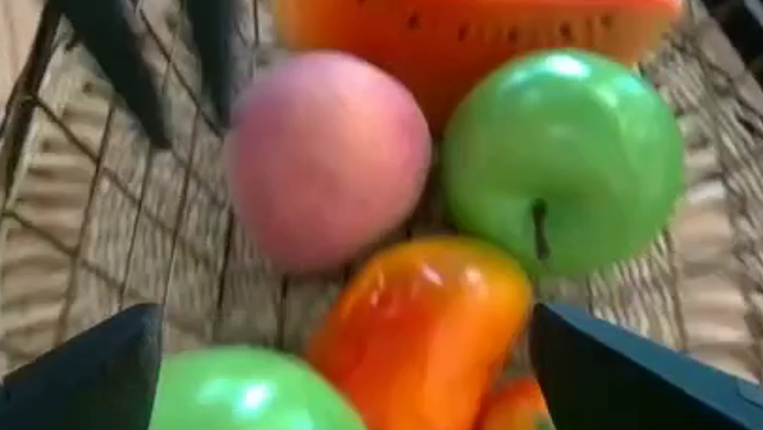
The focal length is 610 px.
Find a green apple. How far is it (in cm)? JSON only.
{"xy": [564, 142], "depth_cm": 18.8}
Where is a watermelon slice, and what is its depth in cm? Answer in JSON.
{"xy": [434, 21], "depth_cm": 20.9}
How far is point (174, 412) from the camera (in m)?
0.129
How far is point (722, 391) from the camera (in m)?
0.072
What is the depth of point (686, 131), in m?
0.282
